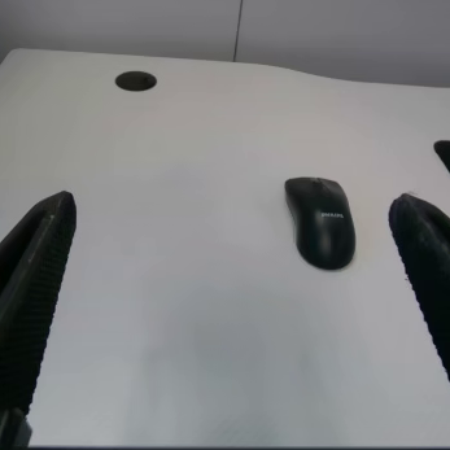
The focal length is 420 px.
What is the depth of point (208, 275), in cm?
37.0
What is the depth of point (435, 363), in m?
0.324
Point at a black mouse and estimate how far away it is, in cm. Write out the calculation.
Pixel: (317, 199)
Opposite edges: (295, 228), (350, 216)
Span in pixels = √((350 − 295)² + (228 − 216)²) = 56 px
True span ≈ 5.0 cm
Distance from the camera = focal length × true span / span in pixels = 420 × 5.0 / 56 = 37.5 cm
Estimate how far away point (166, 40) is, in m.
0.672
